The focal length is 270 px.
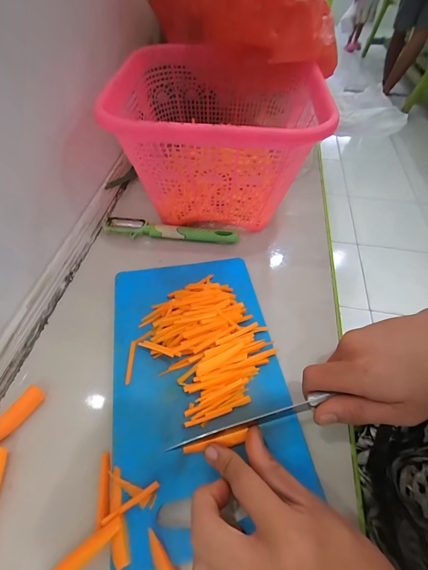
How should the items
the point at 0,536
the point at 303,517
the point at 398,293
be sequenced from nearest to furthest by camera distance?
the point at 303,517, the point at 0,536, the point at 398,293

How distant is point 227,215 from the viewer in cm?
33.9

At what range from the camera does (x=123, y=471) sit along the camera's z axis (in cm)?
20.1

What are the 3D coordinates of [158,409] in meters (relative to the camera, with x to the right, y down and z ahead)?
(-0.046, 0.103, 0.228)

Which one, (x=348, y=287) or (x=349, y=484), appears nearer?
(x=349, y=484)

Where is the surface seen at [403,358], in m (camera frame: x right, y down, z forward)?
(0.126, 0.049, 0.182)

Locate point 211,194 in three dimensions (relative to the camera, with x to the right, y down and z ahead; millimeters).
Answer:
(-3, -100, 303)

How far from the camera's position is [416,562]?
22.8cm

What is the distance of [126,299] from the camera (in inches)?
11.43

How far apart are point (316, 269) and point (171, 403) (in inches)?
9.08

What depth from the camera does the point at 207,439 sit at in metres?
0.213

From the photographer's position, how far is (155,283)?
0.993 ft

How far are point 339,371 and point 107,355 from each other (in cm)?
20.6

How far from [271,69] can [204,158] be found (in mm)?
189

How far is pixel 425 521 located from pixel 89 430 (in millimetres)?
283

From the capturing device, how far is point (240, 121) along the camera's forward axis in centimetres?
41.3

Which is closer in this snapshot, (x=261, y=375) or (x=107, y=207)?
(x=261, y=375)

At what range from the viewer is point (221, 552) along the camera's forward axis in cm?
14.5

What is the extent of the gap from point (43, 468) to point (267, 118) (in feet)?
1.557

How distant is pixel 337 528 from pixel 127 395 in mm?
169

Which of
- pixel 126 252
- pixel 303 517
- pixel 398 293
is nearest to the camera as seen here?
pixel 303 517

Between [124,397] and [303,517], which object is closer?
[303,517]

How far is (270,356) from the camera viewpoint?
25.2cm
